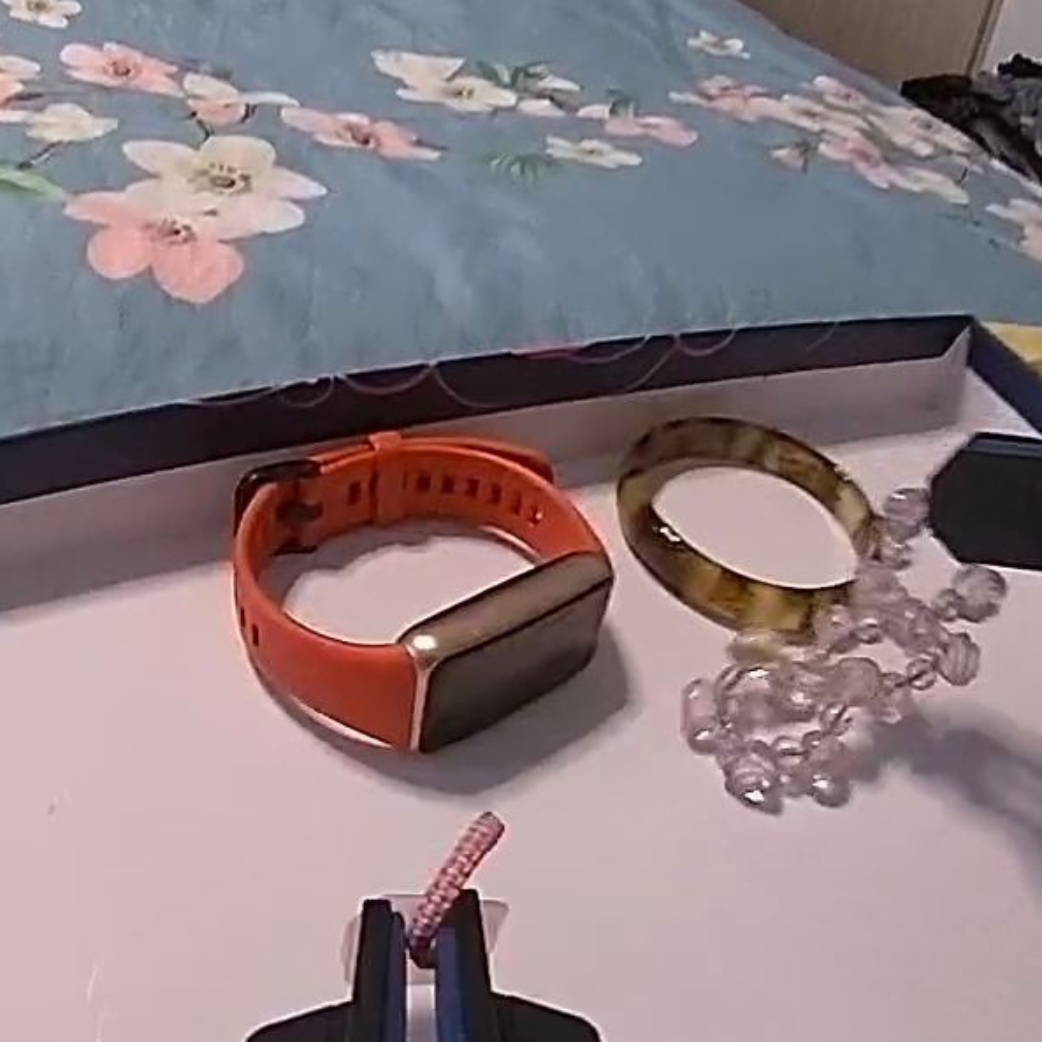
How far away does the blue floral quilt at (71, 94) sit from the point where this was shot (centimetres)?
49.6 centimetres
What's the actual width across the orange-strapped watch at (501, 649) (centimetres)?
6.6 centimetres
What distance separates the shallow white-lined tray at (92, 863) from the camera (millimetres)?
159 millimetres
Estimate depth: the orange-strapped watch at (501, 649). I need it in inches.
6.7 inches
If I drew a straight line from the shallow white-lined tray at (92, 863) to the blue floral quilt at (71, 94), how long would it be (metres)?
0.487 metres
